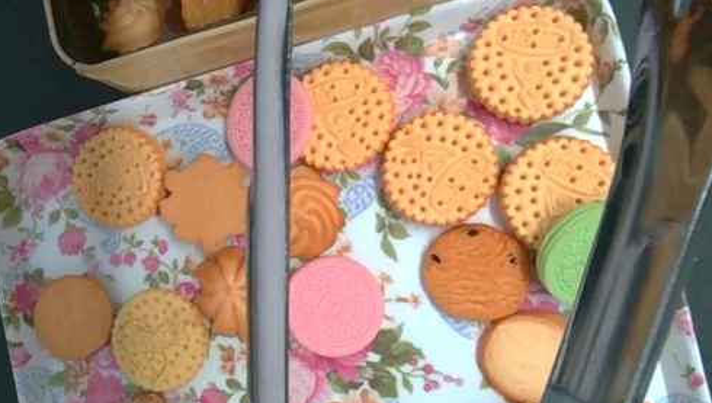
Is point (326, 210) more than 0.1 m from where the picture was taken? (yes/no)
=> yes
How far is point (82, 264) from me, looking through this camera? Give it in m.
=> Somewhere near 0.298 m.
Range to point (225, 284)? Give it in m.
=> 0.277 m from the camera.
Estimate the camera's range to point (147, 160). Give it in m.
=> Depth: 0.288 m.
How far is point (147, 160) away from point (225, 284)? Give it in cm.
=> My estimate is 6.9 cm.
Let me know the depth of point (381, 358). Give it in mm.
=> 281 mm, roughly.
